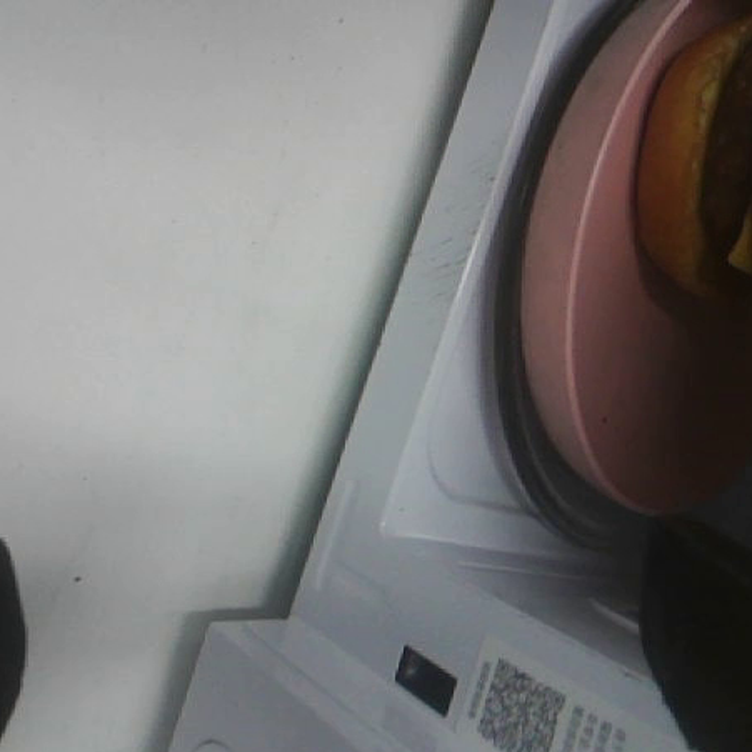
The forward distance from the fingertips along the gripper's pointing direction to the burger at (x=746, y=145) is 189 mm.
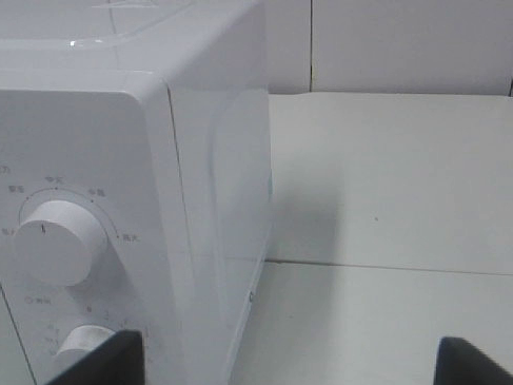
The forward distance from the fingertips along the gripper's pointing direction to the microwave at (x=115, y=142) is 124 mm.
